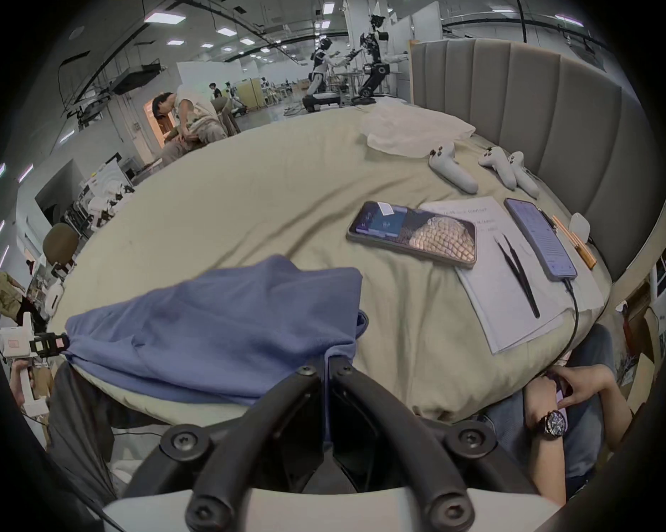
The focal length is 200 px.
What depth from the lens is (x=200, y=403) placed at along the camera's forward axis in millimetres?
131

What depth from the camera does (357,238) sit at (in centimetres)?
23.7

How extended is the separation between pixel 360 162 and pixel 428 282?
29.0cm

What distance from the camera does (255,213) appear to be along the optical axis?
30.4 centimetres

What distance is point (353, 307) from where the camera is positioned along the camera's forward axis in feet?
0.504

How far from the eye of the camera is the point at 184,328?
16.3 cm

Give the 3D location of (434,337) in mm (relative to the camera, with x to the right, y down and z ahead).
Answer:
(88, 61, 154)

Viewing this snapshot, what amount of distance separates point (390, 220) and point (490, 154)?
1.120 ft

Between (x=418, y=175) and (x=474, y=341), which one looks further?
(x=418, y=175)

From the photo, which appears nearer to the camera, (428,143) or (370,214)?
(370,214)

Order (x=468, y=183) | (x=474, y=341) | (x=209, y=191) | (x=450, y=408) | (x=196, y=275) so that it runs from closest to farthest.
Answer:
1. (x=450, y=408)
2. (x=474, y=341)
3. (x=196, y=275)
4. (x=468, y=183)
5. (x=209, y=191)

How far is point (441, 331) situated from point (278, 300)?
14.5 cm

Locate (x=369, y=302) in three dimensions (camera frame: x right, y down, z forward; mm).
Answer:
(34, 34, 185)

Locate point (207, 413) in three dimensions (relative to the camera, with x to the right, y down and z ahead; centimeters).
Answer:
(-11.2, 13.2, 12.5)

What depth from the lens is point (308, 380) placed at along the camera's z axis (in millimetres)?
77

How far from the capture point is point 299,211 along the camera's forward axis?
28.9 centimetres

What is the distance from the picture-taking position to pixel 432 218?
0.239 meters

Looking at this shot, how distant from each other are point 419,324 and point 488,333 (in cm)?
7.0

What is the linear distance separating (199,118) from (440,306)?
6.181ft

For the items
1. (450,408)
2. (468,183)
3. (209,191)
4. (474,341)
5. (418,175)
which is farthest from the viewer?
(209,191)

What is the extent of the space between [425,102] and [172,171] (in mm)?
1218

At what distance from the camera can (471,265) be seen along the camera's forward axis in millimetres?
189

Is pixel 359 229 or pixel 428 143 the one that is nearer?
pixel 359 229
